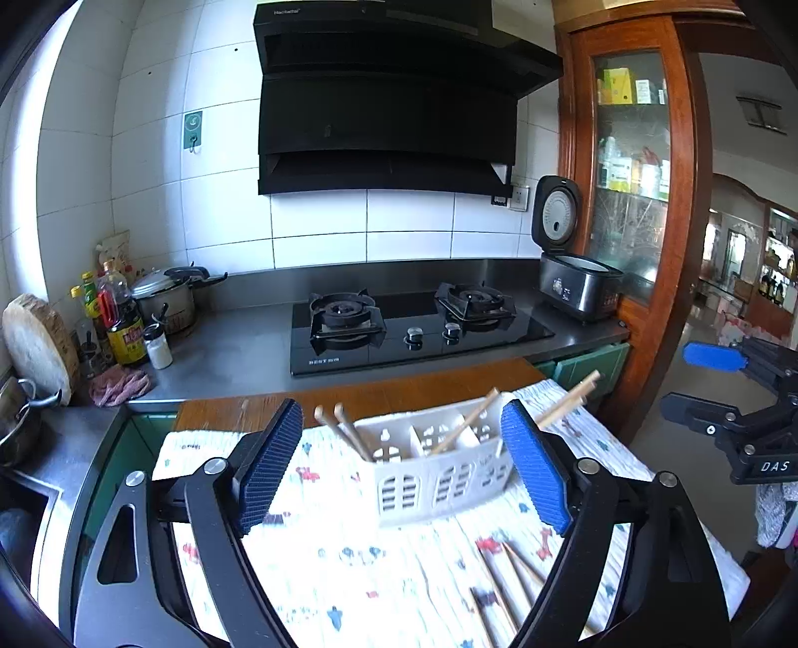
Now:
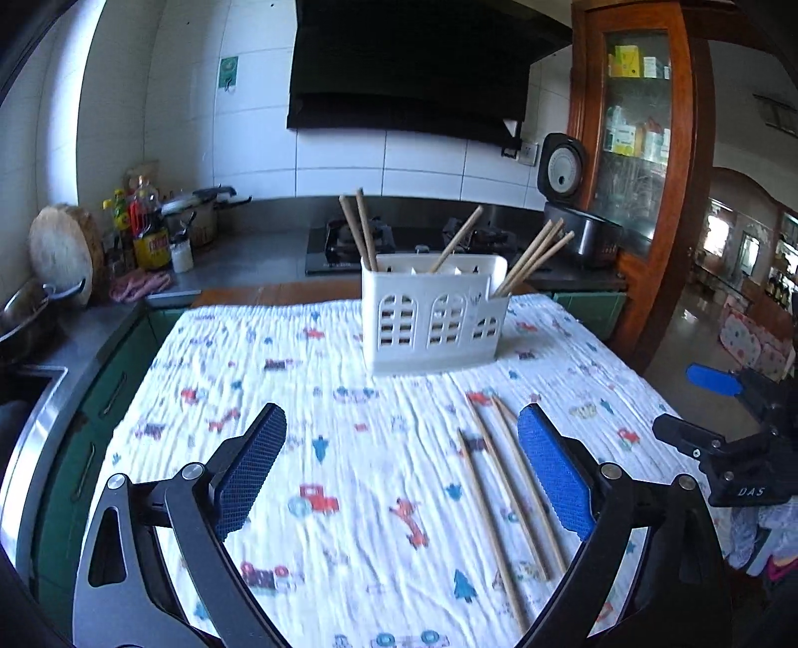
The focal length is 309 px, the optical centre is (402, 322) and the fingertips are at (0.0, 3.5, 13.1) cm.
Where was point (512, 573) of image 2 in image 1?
out of view
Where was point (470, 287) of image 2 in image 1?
[479, 454]
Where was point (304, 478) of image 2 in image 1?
[325, 646]
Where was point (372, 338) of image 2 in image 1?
[374, 508]
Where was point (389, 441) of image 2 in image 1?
[402, 607]
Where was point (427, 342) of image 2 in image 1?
[432, 502]
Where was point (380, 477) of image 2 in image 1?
[397, 642]
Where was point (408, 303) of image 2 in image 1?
[411, 480]
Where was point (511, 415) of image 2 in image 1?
[522, 562]
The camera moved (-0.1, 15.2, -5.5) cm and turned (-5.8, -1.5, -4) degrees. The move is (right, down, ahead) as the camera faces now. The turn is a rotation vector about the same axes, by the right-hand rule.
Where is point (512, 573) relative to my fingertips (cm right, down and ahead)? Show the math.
Same point in image 1: out of view, so can't triangulate
Depth ≈ 17.9 cm
Right of the camera ≈ 9.1 cm
Down from the camera ≈ 20.8 cm
From the fingertips = (right, down, depth) - fingertips = (9.1, 20.8, 17.9) - (0.0, 3.5, 13.1) = (9.1, 17.3, 4.8) cm
Between the fingers? no
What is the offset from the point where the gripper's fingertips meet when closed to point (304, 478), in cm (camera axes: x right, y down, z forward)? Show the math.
Same point in image 1: (325, 646)
Lens distortion: too large to triangulate
Depth ≈ 25.5 cm
Right of the camera ≈ -9.3 cm
Down from the camera ≈ 14.8 cm
From the fingertips = (right, down, depth) - fingertips = (-9.3, 14.8, 25.5) - (0.0, 3.5, 13.1) = (-9.3, 11.3, 12.4) cm
Between the fingers? no
